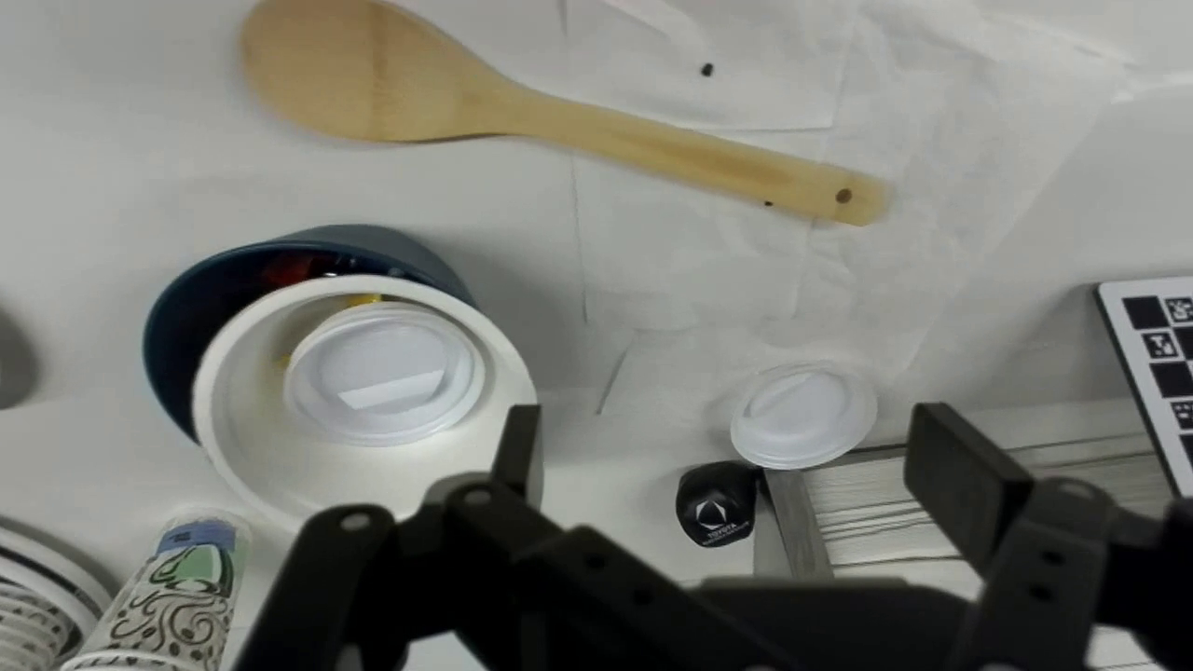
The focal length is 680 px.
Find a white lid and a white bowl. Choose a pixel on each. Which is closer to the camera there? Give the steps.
White lid: at (805, 413), depth ≈ 45.5 cm
White bowl: at (300, 473), depth ≈ 35.2 cm
Comparison: 35.2 < 45.5
Closer to the camera: white bowl
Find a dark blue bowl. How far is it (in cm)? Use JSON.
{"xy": [246, 271], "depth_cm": 31.7}
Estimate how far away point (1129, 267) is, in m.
0.388
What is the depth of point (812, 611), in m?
0.091
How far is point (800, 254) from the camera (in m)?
0.375
